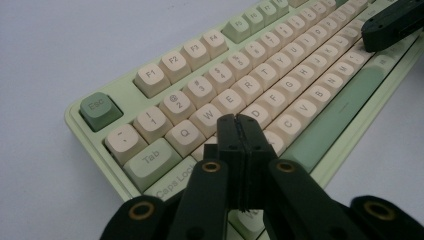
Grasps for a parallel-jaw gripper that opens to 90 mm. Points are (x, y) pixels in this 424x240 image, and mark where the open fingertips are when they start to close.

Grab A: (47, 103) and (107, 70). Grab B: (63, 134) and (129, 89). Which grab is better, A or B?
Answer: B

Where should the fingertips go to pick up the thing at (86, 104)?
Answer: [[68, 131], [129, 94]]

